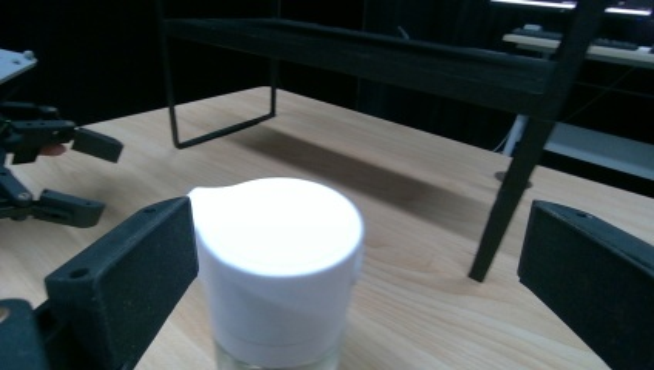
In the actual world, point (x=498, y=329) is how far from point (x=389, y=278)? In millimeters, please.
74
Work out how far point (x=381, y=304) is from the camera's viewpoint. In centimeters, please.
21.7
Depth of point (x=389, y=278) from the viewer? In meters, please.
0.237
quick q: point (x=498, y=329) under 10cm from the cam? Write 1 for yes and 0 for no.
0
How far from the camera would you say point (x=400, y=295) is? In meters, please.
0.224
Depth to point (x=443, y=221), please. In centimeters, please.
30.0
